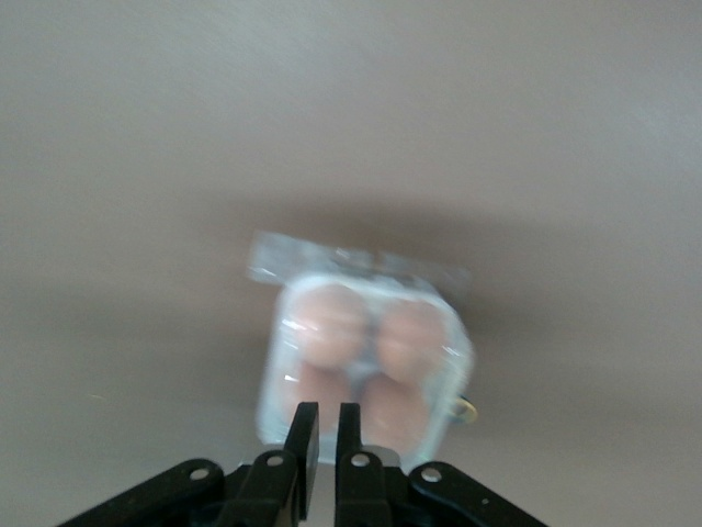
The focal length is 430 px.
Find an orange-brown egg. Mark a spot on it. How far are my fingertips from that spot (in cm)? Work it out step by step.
Where the fingertips would meet: pixel (327, 429), depth: about 16.4 cm
Orange-brown egg: pixel (327, 317), depth: about 22.2 cm
Forward = object depth - fingertip depth = 22.2 - 16.4 = 5.8 cm
Right of the fingertips: about -0.4 cm
Down from the fingertips: about -3.6 cm
Total distance = sqrt(forward^2 + right^2 + down^2) = sqrt(5.8^2 + (-0.4)^2 + (-3.6)^2) = 6.8 cm
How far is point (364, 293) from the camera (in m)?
0.24
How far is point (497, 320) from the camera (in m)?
0.28
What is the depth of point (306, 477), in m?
0.14
